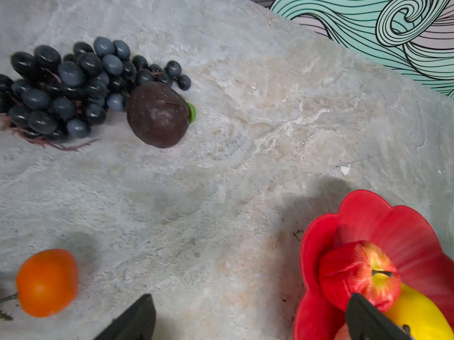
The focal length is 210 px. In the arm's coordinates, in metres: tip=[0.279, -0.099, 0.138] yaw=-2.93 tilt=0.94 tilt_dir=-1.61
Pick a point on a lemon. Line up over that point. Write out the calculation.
Lemon: pixel (415, 312)
Spot straight below the gripper: (204, 294)
Gap right in the picture: about 0.207 m
Gap up in the picture: about -0.019 m
Picture right, in the arm's axes = (cos(yaw), sin(yaw)) = (cos(-2.93), sin(-2.93)) = (-0.978, -0.210)
Picture up, in the arm's axes = (-sin(yaw), cos(yaw)) = (0.210, -0.978)
Move = gap right * picture right + gap up * picture up = 0.207 * (-0.978, -0.210) + (-0.019) * (0.210, -0.978) = (-0.206, -0.025) m
Target = tip + move = (0.279, -0.099) + (-0.206, -0.025) = (0.073, -0.124) m
Length of the move = sqrt((-0.206)^2 + (-0.025)^2) = 0.208 m
Lined up to begin with (within 0.02 m)? 0.208 >= 0.02, so no
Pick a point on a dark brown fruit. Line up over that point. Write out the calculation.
Dark brown fruit: pixel (158, 110)
Spot straight below the gripper: (204, 294)
Gap right in the picture: about -0.065 m
Gap up in the picture: about 0.149 m
Picture right, in the arm's axes = (cos(yaw), sin(yaw)) = (cos(-2.93), sin(-2.93)) = (-0.978, -0.210)
Picture up, in the arm's axes = (-sin(yaw), cos(yaw)) = (0.210, -0.978)
Move = gap right * picture right + gap up * picture up = -0.065 * (-0.978, -0.210) + 0.149 * (0.210, -0.978) = (0.095, -0.132) m
Target = tip + move = (0.279, -0.099) + (0.095, -0.132) = (0.374, -0.231) m
Length of the move = sqrt(0.095^2 + (-0.132)^2) = 0.163 m
Lined up to begin with (within 0.02 m)? 0.163 >= 0.02, so no
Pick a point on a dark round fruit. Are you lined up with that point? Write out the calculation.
Dark round fruit: pixel (42, 122)
Spot straight below the gripper: (204, 294)
Gap right in the picture: about -0.153 m
Gap up in the picture: about 0.126 m
Picture right, in the arm's axes = (cos(yaw), sin(yaw)) = (cos(-2.93), sin(-2.93)) = (-0.978, -0.210)
Picture up, in the arm's axes = (-sin(yaw), cos(yaw)) = (0.210, -0.978)
Move = gap right * picture right + gap up * picture up = -0.153 * (-0.978, -0.210) + 0.126 * (0.210, -0.978) = (0.176, -0.091) m
Target = tip + move = (0.279, -0.099) + (0.176, -0.091) = (0.455, -0.190) m
Length of the move = sqrt(0.176^2 + (-0.091)^2) = 0.198 m
Lined up (within 0.02 m)? 0.198 >= 0.02, so no
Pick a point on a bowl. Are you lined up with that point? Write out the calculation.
Bowl: pixel (394, 227)
Spot straight below the gripper: (204, 294)
Gap right in the picture: about 0.240 m
Gap up in the picture: about 0.070 m
Picture right, in the arm's axes = (cos(yaw), sin(yaw)) = (cos(-2.93), sin(-2.93)) = (-0.978, -0.210)
Picture up, in the arm's axes = (-sin(yaw), cos(yaw)) = (0.210, -0.978)
Move = gap right * picture right + gap up * picture up = 0.240 * (-0.978, -0.210) + 0.070 * (0.210, -0.978) = (-0.220, -0.119) m
Target = tip + move = (0.279, -0.099) + (-0.220, -0.119) = (0.059, -0.218) m
Length of the move = sqrt((-0.220)^2 + (-0.119)^2) = 0.250 m
Lined up (within 0.02 m)? 0.250 >= 0.02, so no
